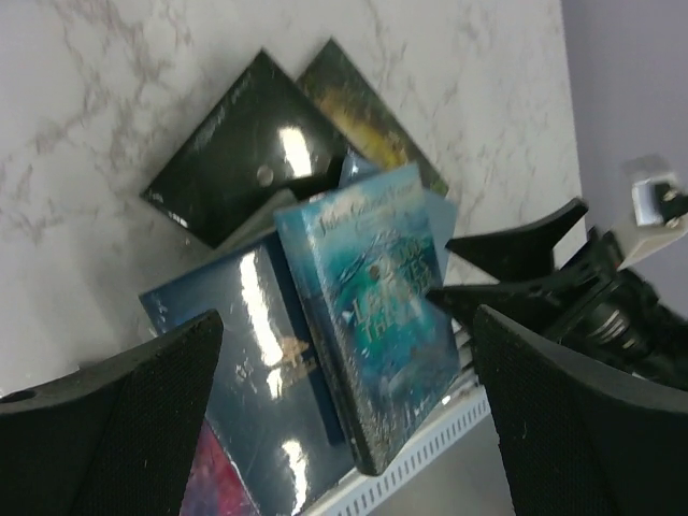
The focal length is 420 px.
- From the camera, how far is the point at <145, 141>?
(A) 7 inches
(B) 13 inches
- B
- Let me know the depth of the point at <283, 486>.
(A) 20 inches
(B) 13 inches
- B
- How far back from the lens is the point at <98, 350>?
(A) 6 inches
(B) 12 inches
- B
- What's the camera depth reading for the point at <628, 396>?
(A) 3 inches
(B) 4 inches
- A
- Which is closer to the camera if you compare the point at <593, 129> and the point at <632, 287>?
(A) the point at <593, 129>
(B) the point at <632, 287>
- B
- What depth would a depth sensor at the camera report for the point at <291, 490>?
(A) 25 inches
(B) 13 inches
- B
